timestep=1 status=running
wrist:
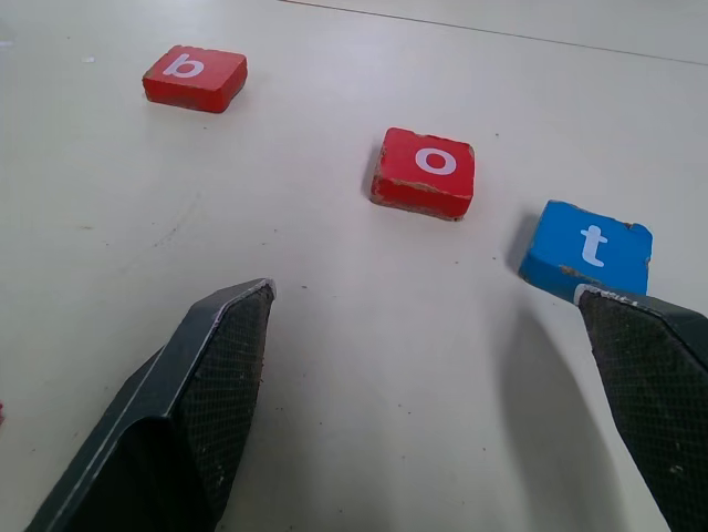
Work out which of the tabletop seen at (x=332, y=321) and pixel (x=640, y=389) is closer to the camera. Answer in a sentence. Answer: Of the tabletop seen at (x=332, y=321) and pixel (x=640, y=389), the lower depth value goes to pixel (x=640, y=389).
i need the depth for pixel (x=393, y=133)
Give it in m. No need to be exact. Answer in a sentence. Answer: Pixel (x=393, y=133) lies at roughly 0.15 metres from the camera.
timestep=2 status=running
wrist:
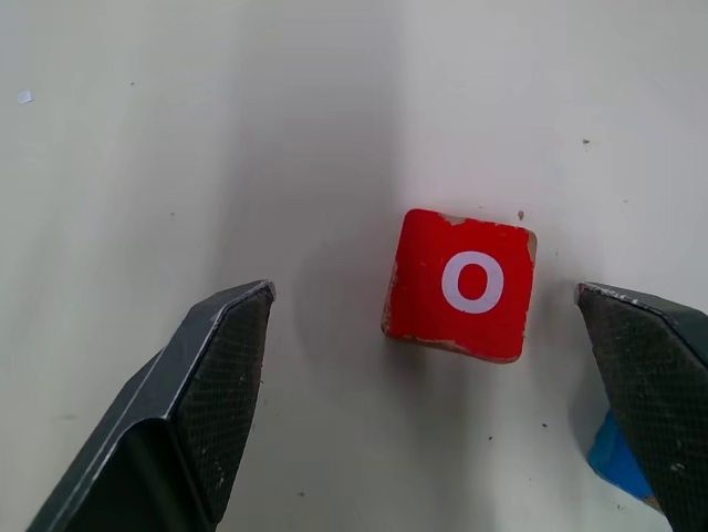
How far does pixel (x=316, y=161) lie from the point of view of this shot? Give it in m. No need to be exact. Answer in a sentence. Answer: The picture puts pixel (x=316, y=161) at a depth of 0.12 metres.
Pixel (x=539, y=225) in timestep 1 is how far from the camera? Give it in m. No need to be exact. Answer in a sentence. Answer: The range from the camera to pixel (x=539, y=225) in timestep 1 is 0.13 metres.
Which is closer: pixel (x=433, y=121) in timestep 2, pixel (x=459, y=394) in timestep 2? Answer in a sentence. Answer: Comparing pixel (x=433, y=121) in timestep 2 and pixel (x=459, y=394) in timestep 2, the smaller distance from the camera belongs to pixel (x=459, y=394) in timestep 2.
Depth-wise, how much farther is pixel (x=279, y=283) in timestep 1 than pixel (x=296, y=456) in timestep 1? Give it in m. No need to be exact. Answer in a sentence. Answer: With pixel (x=296, y=456) in timestep 1 set to zero depth, pixel (x=279, y=283) in timestep 1 sits at 0.03 metres.
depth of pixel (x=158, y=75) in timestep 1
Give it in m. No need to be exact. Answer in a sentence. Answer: Measured from the camera, pixel (x=158, y=75) in timestep 1 is 0.16 metres away.
